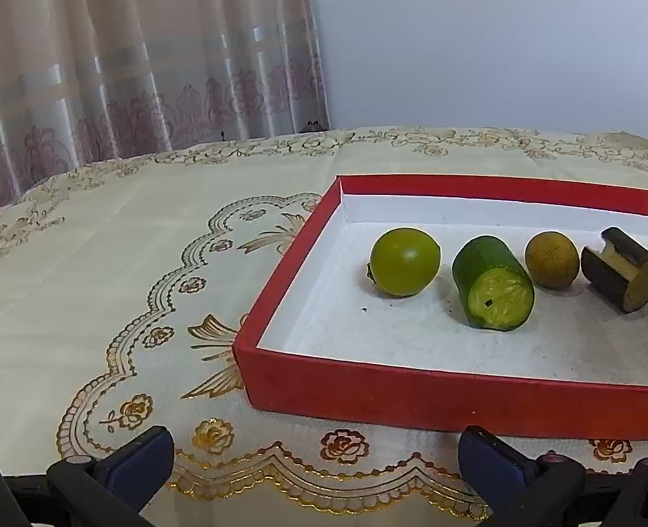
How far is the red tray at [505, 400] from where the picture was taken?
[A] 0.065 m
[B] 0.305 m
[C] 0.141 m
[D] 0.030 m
[C]
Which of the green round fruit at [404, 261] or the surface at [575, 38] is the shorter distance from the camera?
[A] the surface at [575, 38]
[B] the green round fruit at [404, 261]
[B]
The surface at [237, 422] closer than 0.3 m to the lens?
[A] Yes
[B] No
[A]
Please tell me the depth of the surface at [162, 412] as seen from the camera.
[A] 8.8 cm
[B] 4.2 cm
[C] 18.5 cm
[C]
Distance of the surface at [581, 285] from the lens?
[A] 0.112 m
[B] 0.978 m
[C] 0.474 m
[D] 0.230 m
[D]
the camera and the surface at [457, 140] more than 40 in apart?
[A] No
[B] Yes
[A]
